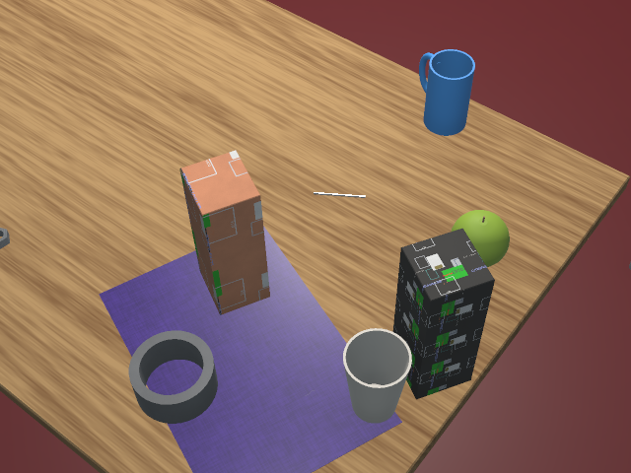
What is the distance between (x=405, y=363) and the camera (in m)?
1.027

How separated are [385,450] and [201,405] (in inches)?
8.78

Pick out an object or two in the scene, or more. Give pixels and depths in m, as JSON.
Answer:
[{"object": "box", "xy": [227, 231], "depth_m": 1.054}]

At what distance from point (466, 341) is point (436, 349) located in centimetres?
3.9

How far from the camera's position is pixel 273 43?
1508 millimetres

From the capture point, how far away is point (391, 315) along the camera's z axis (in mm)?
1172

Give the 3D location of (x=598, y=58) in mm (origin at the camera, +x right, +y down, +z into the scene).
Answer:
(798, -501, 2559)

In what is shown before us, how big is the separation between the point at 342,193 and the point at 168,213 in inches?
9.82

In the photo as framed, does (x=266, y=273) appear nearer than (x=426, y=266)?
No

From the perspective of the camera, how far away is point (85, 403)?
1100mm

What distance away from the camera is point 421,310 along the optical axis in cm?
97.0

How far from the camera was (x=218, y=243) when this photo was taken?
1065 millimetres

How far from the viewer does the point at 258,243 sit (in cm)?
109.7

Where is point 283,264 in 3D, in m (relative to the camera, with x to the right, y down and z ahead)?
(-0.043, 0.038, 1.225)

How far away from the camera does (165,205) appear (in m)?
1.294

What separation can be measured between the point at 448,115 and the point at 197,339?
0.513 metres

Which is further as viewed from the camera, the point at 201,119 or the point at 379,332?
the point at 201,119
